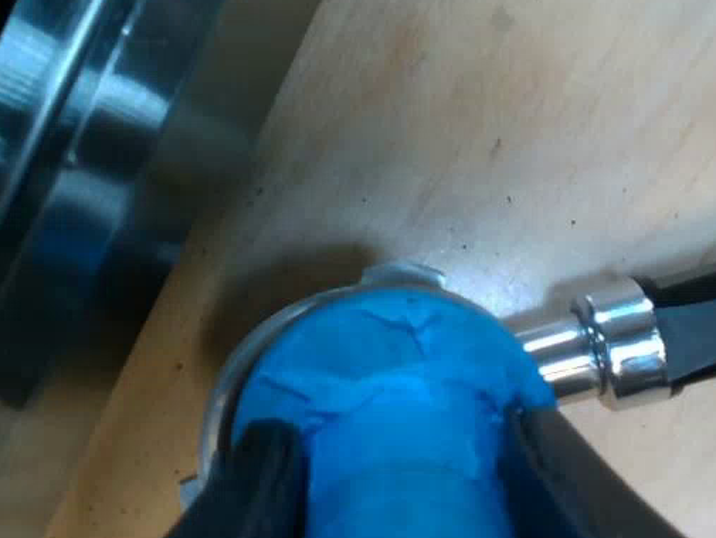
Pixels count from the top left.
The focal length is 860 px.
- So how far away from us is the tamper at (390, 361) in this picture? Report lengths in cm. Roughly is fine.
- 12 centimeters
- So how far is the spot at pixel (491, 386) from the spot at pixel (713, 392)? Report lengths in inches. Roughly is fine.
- 4 inches
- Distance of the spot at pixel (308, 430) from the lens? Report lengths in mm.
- 116 millimeters
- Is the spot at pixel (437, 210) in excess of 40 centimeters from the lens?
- nope
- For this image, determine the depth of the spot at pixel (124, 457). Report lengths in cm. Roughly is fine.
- 18 centimeters
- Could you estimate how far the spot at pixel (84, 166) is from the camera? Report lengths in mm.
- 127 millimeters
